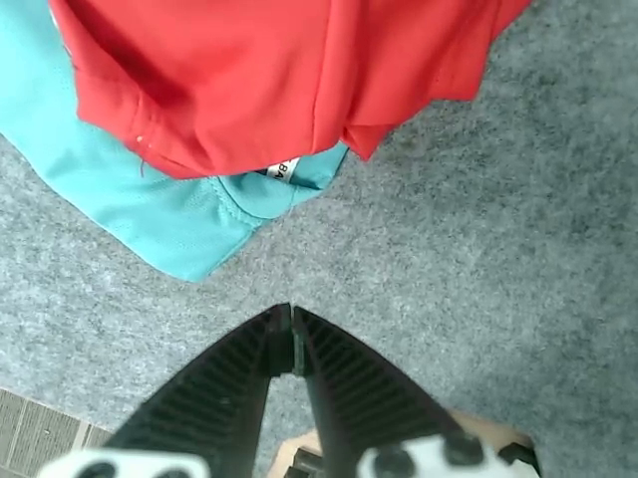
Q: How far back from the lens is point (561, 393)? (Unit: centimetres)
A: 21.8 centimetres
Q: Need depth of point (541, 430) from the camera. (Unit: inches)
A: 8.8 inches
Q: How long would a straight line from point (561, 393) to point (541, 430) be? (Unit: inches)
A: 0.9 inches
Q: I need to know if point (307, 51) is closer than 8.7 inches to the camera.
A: yep
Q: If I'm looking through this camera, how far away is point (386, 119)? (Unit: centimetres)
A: 15.6 centimetres
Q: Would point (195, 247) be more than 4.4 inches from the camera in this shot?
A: yep
